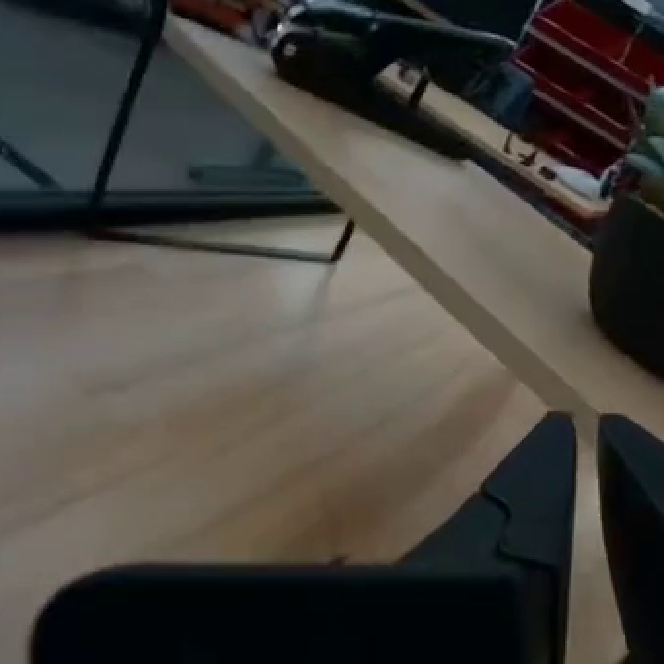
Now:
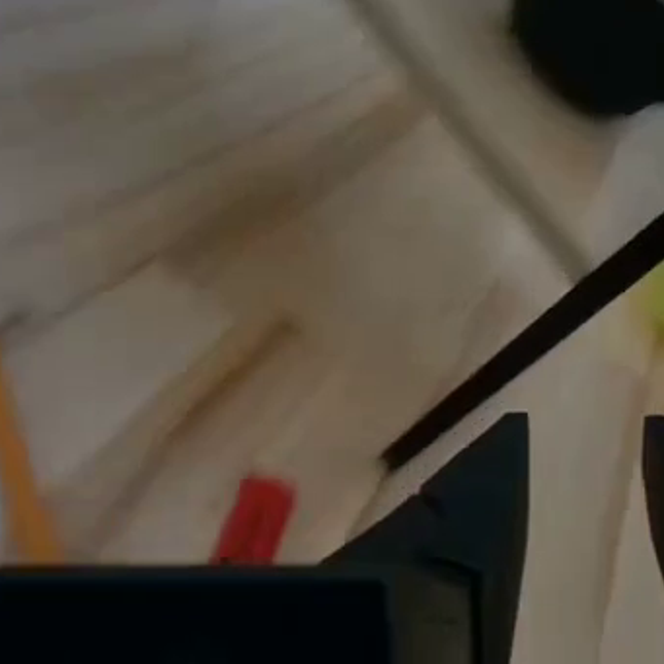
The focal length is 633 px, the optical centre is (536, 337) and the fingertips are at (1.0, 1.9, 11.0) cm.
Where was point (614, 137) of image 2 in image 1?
out of view
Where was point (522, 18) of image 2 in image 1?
[605, 311]
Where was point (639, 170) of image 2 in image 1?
out of view
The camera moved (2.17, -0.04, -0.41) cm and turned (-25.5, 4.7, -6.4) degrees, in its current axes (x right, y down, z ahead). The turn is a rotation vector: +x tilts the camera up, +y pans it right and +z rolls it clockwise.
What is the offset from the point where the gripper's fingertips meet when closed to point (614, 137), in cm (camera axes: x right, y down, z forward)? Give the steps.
Match in image 1: out of view, so can't triangulate
Depth: about 27.1 cm
Right of the camera = (x - centre x) * depth / focal length = (614 - 536) * 27.1 / 633 = 3.3 cm
Down from the camera = (y - centre y) * depth / focal length = (137 - 337) * 27.1 / 633 = -8.6 cm
From the fingertips = (right, down, depth) - fingertips = (3.3, -8.6, 27.1) - (1.0, 1.9, 11.0) = (2.3, -10.5, 16.1) cm
Is that point where the fingertips would close? no
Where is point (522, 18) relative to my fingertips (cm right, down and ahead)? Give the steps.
Match in image 1: (605, 311)
Lens distortion: small
With the camera's turn undone = (605, 311) rotated by (25.5, -4.7, 6.4) degrees = (577, 11)
Shift in x = 577 - 522 = 55 px
Pixels from centre = 577 - 536 = 41 px
Depth = (focal length * move right - pixels from centre * move ahead) / shift = (633 * 2.17 - 41 * (-0.41)) / 55 = (1373.61 - (-16.81)) / 55 = 1390.42 / 55 = 25.3 cm
Right of the camera: about -0.5 cm
Down from the camera: about -12.9 cm
From the fingertips = (right, down, depth) - fingertips = (-0.5, -12.9, 25.3) - (1.0, 1.9, 11.0) = (-1.5, -14.8, 14.3) cm
Is that point where the fingertips would close? no
